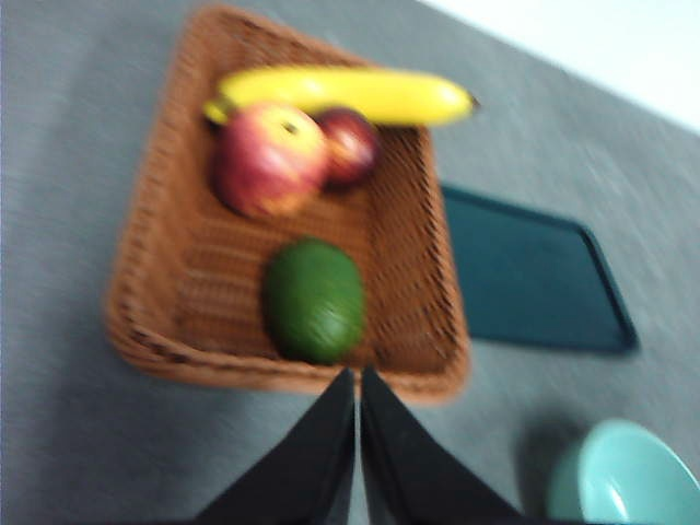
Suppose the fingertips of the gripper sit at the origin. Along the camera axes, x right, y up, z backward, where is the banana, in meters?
0.025, 0.154, -0.252
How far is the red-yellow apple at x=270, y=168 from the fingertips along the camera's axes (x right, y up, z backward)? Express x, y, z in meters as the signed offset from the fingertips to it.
-0.053, 0.085, -0.170
